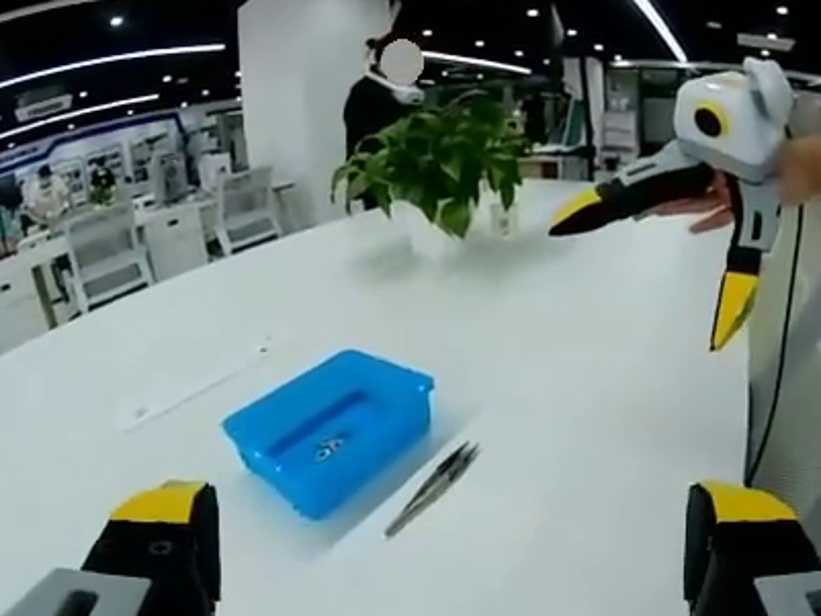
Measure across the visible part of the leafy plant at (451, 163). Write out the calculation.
Real span ~ 31.9 cm
Edge pixels: (381, 207), (515, 125)
Span in the image = sqrt((515 - 381)**2 + (207 - 125)**2) = 157 px
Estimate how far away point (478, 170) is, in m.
0.783
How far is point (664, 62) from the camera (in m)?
4.518
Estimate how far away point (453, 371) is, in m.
0.497
